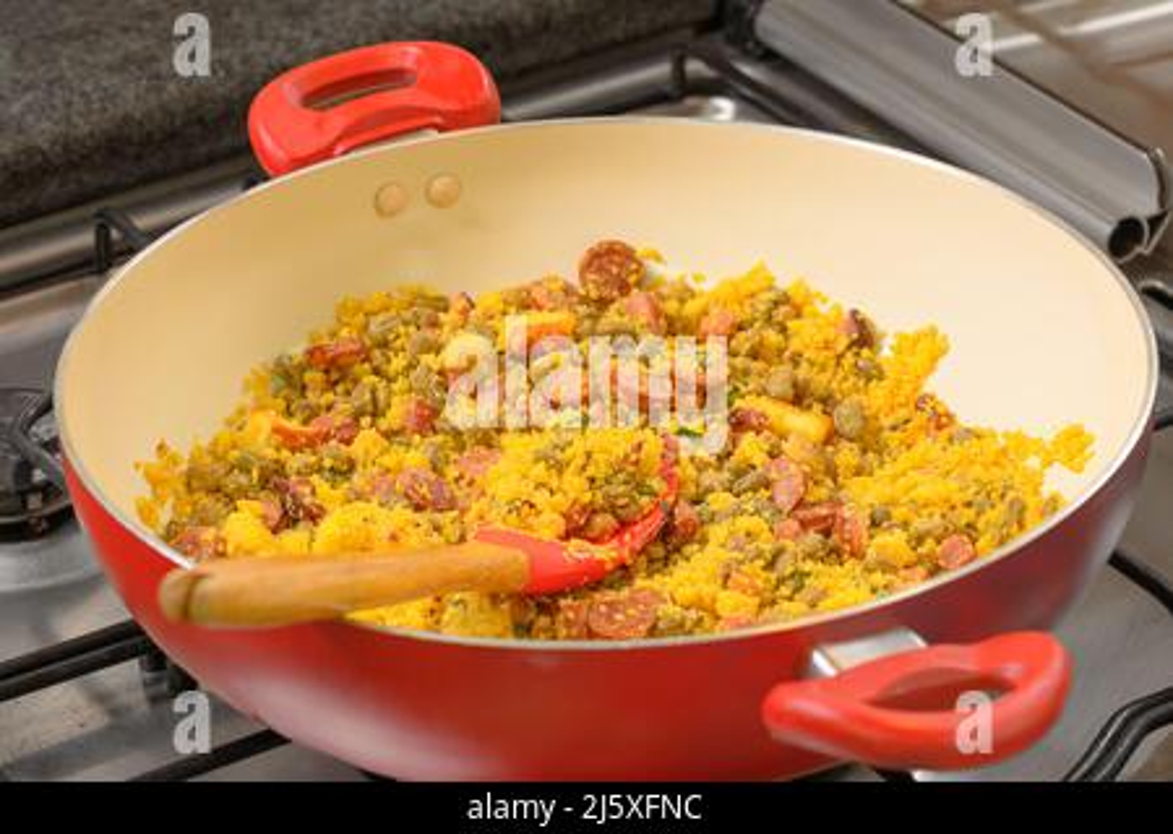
Prompt: wondering how long the food in pan seen at (736, 514) is
Give it in meters. Number only.
Response: 0.279

Prompt: Roughly how long would you say the sliced sausage seen at (624, 613) is? Give it in meters. Number only.
Response: 0.022

Prompt: If I'm looking through this camera, how far away is the wooden spoon seen at (400, 574)? Give it in meters. Number only.
Response: 0.868

Prompt: From end to end, how long is the pan rim seen at (663, 639)? Give it in meters. Number only.
Response: 0.299

Prompt: ok so the pan rim seen at (663, 639) and the food in pan seen at (736, 514), which one is further away from the camera in this shot
Response: food in pan

Prompt: What is the depth value of the sliced sausage seen at (624, 613)? Give it in meters. Number only.
Response: 0.936

